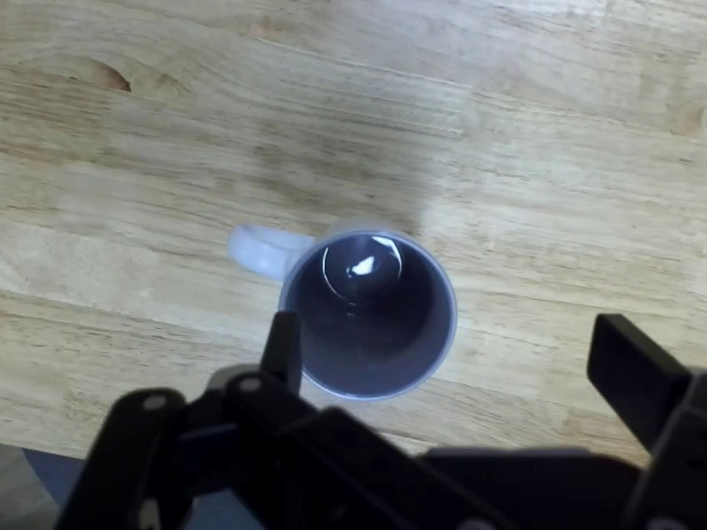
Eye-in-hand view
(1) If I'm looking through this camera, how far away is pixel column 264, row 184?
Solution: About 36.6 centimetres
(2) Check: pixel column 426, row 125 nearer than 50 centimetres to camera?
Solution: Yes
(3) Let me know the depth of pixel column 34, row 389.
Solution: About 39.6 centimetres
